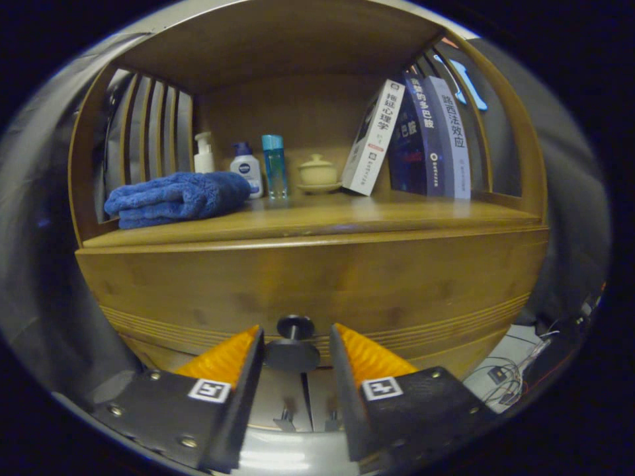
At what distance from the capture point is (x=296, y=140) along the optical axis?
17.47 inches

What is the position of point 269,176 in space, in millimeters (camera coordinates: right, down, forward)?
(-90, -138, 396)

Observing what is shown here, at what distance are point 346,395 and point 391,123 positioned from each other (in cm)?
36.2

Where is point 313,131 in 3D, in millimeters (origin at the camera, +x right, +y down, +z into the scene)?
(-4, -279, 438)

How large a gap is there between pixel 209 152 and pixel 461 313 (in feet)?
1.693

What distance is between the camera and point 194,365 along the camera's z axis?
0.076m

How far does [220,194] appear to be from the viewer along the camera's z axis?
0.678 feet

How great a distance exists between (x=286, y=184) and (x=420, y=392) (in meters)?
0.416

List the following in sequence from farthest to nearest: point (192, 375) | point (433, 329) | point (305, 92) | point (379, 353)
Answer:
point (305, 92)
point (433, 329)
point (379, 353)
point (192, 375)

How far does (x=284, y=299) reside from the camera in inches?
5.69

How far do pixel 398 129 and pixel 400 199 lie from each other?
205mm

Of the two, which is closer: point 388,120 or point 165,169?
point 388,120

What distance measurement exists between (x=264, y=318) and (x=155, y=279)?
101 mm

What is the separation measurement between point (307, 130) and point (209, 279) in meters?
0.437

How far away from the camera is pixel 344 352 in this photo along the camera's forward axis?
10.1 cm

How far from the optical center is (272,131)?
0.436 meters

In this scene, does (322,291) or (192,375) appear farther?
(322,291)

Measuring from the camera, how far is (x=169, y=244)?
142 millimetres

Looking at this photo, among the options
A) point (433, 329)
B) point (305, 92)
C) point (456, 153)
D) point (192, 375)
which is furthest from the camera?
point (305, 92)

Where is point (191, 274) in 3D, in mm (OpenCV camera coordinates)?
(-93, 30, 139)

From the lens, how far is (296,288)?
14.2 cm

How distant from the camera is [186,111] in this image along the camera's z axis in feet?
1.209
